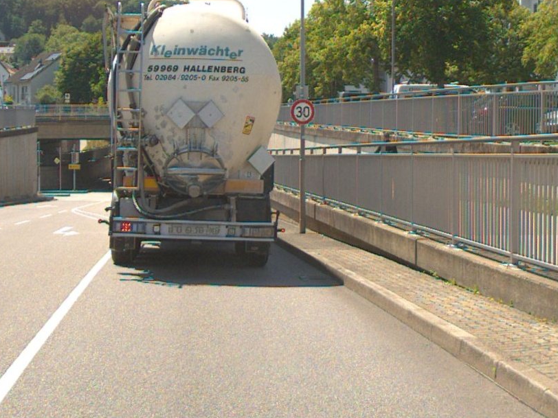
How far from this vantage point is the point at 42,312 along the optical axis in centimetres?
1153

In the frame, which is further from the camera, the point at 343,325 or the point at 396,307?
the point at 396,307

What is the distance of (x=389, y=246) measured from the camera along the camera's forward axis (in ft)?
57.1

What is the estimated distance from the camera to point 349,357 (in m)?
8.99

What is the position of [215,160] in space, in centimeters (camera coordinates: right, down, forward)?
(-87, -64, 1523)

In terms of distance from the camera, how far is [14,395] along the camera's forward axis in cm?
731

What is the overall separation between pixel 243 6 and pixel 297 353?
784cm

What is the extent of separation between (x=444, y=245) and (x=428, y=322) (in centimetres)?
395

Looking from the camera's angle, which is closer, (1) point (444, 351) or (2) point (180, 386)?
(2) point (180, 386)

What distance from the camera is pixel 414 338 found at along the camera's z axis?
399 inches

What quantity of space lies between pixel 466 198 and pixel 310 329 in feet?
12.2

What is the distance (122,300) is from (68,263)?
16.5 feet

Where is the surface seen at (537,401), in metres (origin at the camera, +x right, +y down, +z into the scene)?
(1.68, 1.20, 7.33)

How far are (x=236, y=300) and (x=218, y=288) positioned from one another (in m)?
1.51

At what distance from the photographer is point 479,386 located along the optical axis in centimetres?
780

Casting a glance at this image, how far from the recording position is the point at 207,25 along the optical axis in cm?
1539

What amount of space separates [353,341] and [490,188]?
336cm

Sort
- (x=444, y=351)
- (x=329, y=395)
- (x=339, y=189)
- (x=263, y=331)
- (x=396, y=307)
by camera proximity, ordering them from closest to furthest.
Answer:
(x=329, y=395), (x=444, y=351), (x=263, y=331), (x=396, y=307), (x=339, y=189)

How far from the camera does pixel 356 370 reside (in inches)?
334

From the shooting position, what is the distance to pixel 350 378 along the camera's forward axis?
8129mm

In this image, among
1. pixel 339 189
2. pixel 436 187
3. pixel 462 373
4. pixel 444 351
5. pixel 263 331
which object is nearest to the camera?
pixel 462 373

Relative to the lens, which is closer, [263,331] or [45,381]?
[45,381]

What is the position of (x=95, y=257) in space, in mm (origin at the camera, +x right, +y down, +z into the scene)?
(-3273, 810, 19704)
